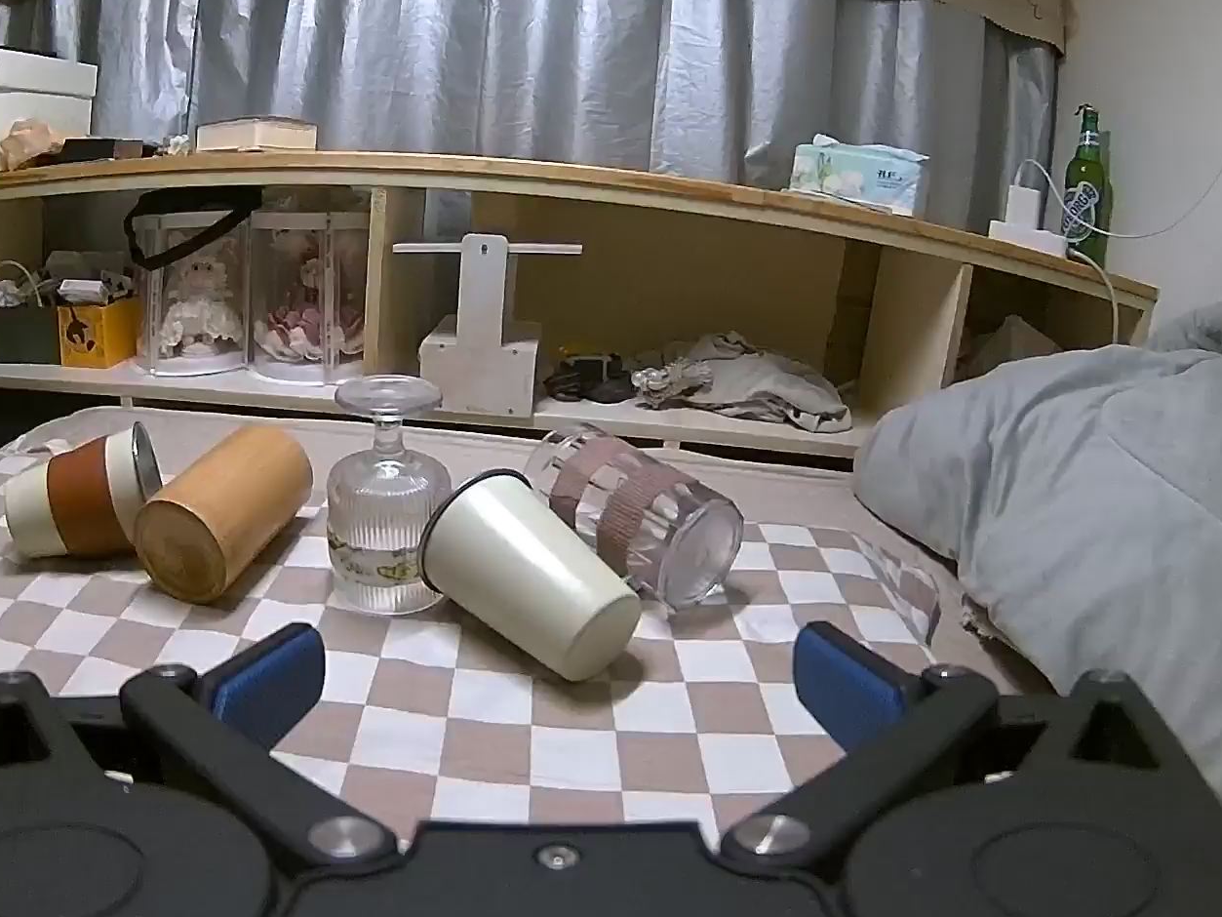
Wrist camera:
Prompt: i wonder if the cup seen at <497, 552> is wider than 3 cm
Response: yes

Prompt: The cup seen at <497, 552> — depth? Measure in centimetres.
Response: 36.2 cm

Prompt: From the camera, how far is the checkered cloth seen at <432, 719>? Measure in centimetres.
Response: 32.0 cm

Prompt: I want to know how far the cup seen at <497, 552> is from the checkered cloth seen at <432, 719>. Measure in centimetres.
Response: 9.0 cm

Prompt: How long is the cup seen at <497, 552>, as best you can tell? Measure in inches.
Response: 4.7 in

